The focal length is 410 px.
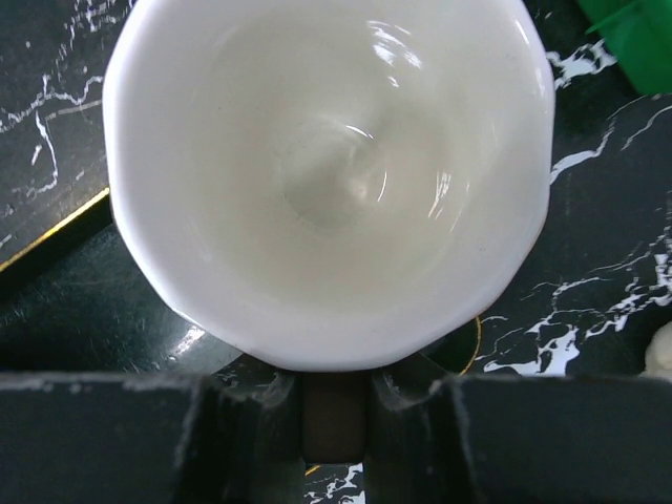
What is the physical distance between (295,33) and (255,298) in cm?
6.1

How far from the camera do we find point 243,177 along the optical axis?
108 millimetres

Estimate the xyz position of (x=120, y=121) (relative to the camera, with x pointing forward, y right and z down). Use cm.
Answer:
(7.6, -4.1, -2.5)

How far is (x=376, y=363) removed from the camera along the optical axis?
8.6cm

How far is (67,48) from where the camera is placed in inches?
8.23

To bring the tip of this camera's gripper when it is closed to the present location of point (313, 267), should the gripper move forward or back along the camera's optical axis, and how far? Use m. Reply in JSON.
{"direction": "back", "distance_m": 0.042}

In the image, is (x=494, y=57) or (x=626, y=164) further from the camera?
(x=626, y=164)

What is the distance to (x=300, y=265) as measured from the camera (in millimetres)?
107

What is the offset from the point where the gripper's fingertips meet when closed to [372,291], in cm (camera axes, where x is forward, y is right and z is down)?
(-5.2, 0.9, -1.1)

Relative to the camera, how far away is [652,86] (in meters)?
0.21

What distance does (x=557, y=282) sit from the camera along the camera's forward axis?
0.24m

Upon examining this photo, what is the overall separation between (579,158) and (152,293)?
248 millimetres

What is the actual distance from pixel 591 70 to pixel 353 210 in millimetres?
184

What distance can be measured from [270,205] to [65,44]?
179 mm

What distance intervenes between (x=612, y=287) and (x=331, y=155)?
204mm

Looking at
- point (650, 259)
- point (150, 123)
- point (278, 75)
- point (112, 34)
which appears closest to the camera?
point (150, 123)

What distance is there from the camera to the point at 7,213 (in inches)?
8.70

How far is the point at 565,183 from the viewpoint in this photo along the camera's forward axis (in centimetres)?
22.8

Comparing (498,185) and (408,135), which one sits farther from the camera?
(408,135)

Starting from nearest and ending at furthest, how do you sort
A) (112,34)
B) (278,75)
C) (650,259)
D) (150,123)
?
(150,123), (278,75), (112,34), (650,259)

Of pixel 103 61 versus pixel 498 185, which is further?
pixel 103 61

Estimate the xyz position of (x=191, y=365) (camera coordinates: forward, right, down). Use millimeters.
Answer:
(117, -43, 31)

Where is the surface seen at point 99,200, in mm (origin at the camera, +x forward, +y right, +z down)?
(199, -117, -28)

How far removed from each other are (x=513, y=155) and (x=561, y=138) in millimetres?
170

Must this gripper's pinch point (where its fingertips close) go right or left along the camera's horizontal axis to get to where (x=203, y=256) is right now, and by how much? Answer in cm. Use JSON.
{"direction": "left", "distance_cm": 2.8}

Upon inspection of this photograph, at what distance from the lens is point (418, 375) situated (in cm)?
8.7

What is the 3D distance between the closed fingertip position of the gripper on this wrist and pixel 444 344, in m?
0.10
